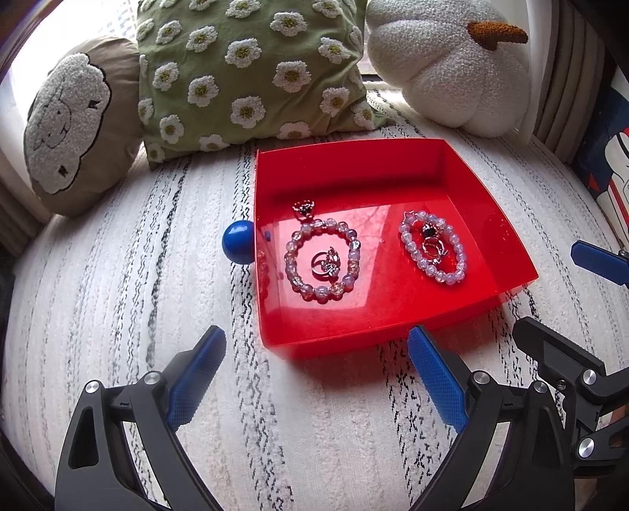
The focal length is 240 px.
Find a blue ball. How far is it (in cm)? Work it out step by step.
Position in the image: (239, 249)
Edge pixels: (238, 220), (238, 263)
Apparent size = 263 - 220 = 43 px
Real size ≈ 3.3 cm
Depth = focal length * real size / apparent size = 240 * 3.3 / 43 = 18.4 cm
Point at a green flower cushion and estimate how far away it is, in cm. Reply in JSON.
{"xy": [236, 71], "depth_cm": 22.6}
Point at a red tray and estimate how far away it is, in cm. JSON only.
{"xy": [363, 183], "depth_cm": 24.8}
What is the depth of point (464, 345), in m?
0.158
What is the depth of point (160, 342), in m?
0.175
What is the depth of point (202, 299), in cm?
19.6
